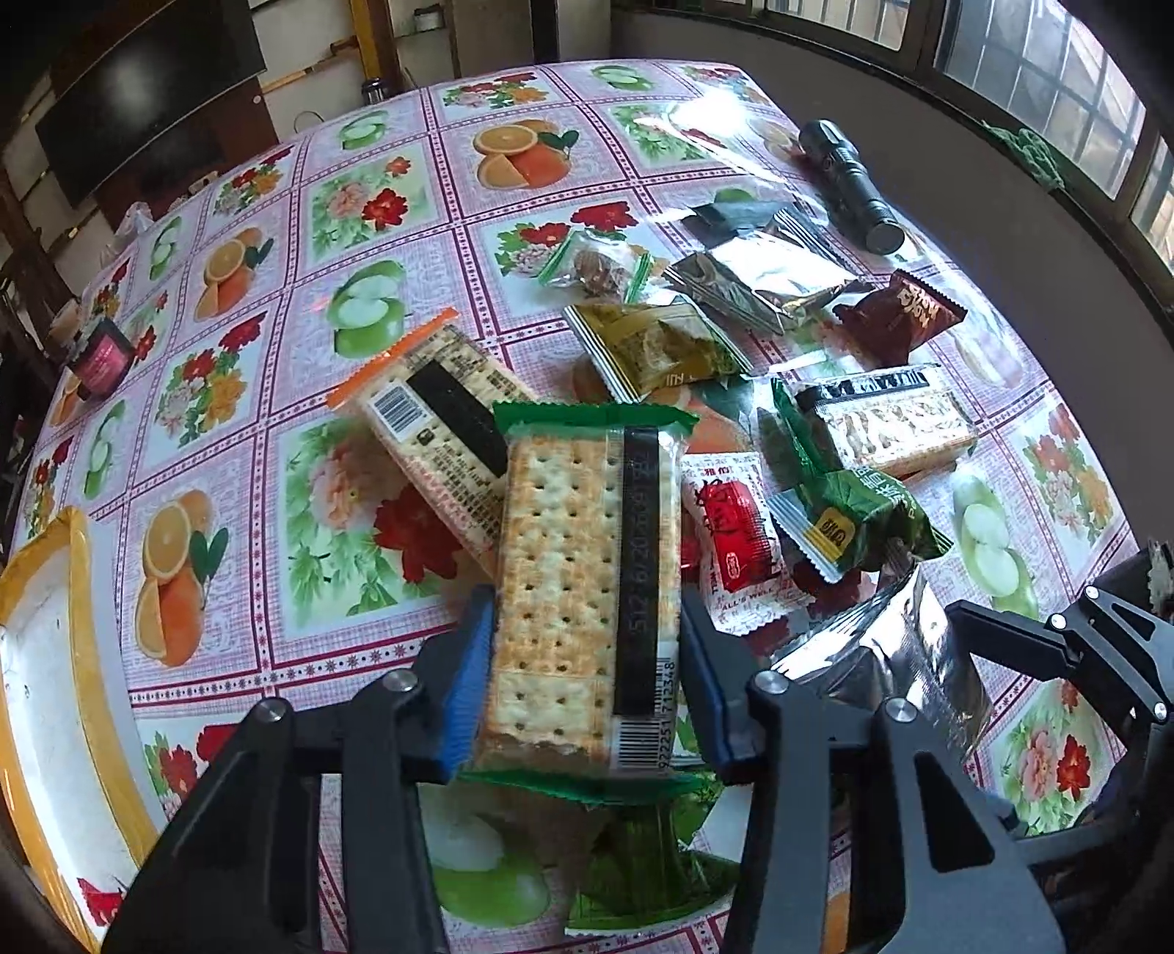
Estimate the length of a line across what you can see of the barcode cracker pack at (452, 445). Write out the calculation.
True span ≈ 5.2 cm
Edge pixels: (413, 483), (520, 381)
Span in pixels = sqrt((520 - 413)^2 + (483 - 381)^2) = 148 px
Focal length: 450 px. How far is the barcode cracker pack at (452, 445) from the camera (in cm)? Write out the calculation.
Depth = focal length * true span / span in pixels = 450 * 5.2 / 148 = 15.8 cm
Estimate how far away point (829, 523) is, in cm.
12.4
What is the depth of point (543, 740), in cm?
8.8
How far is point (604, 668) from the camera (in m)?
0.095
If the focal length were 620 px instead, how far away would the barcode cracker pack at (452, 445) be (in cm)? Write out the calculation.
Depth = focal length * true span / span in pixels = 620 * 5.2 / 148 = 21.8 cm
